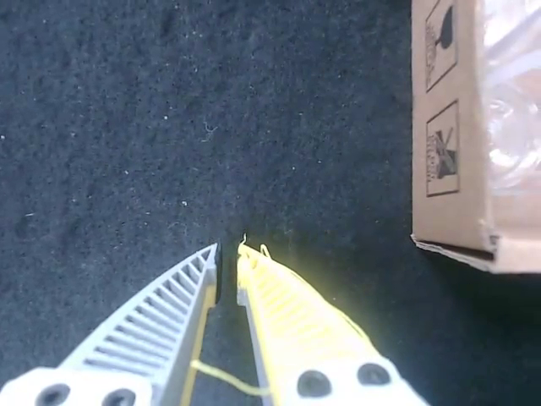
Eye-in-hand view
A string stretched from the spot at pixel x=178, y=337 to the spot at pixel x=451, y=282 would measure 9.1 cm.
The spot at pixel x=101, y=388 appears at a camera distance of 7.1 cm.
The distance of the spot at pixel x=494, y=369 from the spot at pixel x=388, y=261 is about 4.9 cm.
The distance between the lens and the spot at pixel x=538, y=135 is 11.8 cm.
